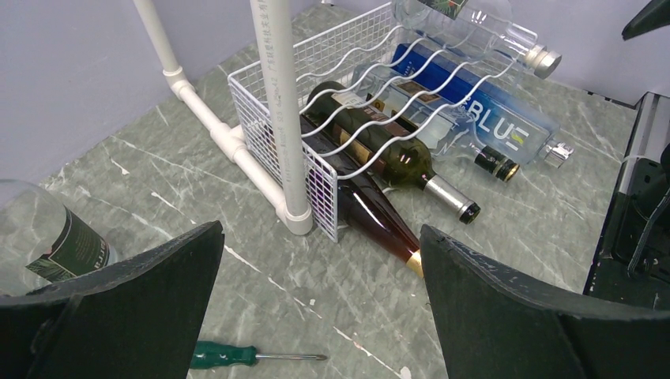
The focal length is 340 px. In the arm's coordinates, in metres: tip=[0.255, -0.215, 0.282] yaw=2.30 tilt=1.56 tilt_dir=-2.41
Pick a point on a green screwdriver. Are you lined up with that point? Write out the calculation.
Green screwdriver: at (215, 354)
Going straight down, the gripper lands at: (335, 367)
Offset right in the picture ≈ -0.123 m
Offset up in the picture ≈ 0.007 m
Picture right, in the arm's axes = (cos(yaw), sin(yaw)) = (cos(2.30), sin(2.30)) = (-0.666, 0.746)
Picture up, in the arm's axes = (-sin(yaw), cos(yaw)) = (-0.746, -0.666)
Move = offset right × picture right + offset up × picture up = -0.123 × (-0.666, 0.746) + 0.007 × (-0.746, -0.666) = (0.077, -0.096) m
Target = tip + move = (0.255, -0.215) + (0.077, -0.096) = (0.332, -0.311) m
Length of the move = √(0.077² + (-0.096)²) = 0.123 m
Lined up (within 0.02 m)? 0.123 ≥ 0.02, so no
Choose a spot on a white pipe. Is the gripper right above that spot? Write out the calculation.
White pipe: at (275, 73)
Going straight down, the gripper lands at: (335, 367)
Offset right in the picture ≈ -0.039 m
Offset up in the picture ≈ 0.146 m
Picture right, in the arm's axes = (cos(yaw), sin(yaw)) = (cos(2.30), sin(2.30)) = (-0.666, 0.746)
Picture up, in the arm's axes = (-sin(yaw), cos(yaw)) = (-0.746, -0.666)
Move = offset right × picture right + offset up × picture up = -0.039 × (-0.666, 0.746) + 0.146 × (-0.746, -0.666) = (-0.083, -0.126) m
Target = tip + move = (0.255, -0.215) + (-0.083, -0.126) = (0.172, -0.341) m
Length of the move = √((-0.083)² + (-0.126)²) = 0.151 m
Lined up (within 0.02 m)? 0.151 ≥ 0.02, so no
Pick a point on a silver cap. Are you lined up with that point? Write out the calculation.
Silver cap: at (559, 150)
Going straight down, the gripper lands at: (335, 367)
Offset right in the picture ≈ 0.304 m
Offset up in the picture ≈ 0.254 m
Picture right, in the arm's axes = (cos(yaw), sin(yaw)) = (cos(2.30), sin(2.30)) = (-0.666, 0.746)
Picture up, in the arm's axes = (-sin(yaw), cos(yaw)) = (-0.746, -0.666)
Move = offset right × picture right + offset up × picture up = 0.304 × (-0.666, 0.746) + 0.254 × (-0.746, -0.666) = (-0.392, 0.058) m
Target = tip + move = (0.255, -0.215) + (-0.392, 0.058) = (-0.137, -0.157) m
Length of the move = √((-0.392)² + 0.058²) = 0.396 m
Lined up (within 0.02 m)? 0.396 ≥ 0.02, so no
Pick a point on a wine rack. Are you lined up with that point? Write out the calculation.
Wine rack: at (359, 43)
Going straight down, the gripper lands at: (335, 367)
Offset right in the picture ≈ 0.037 m
Offset up in the picture ≈ 0.427 m
Picture right, in the arm's axes = (cos(yaw), sin(yaw)) = (cos(2.30), sin(2.30)) = (-0.666, 0.746)
Picture up, in the arm's axes = (-sin(yaw), cos(yaw)) = (-0.746, -0.666)
Move = offset right × picture right + offset up × picture up = 0.037 × (-0.666, 0.746) + 0.427 × (-0.746, -0.666) = (-0.343, -0.257) m
Target = tip + move = (0.255, -0.215) + (-0.343, -0.257) = (-0.088, -0.472) m
Length of the move = √((-0.343)² + (-0.257)²) = 0.429 m
Lined up (within 0.02 m)? 0.429 ≥ 0.02, so no
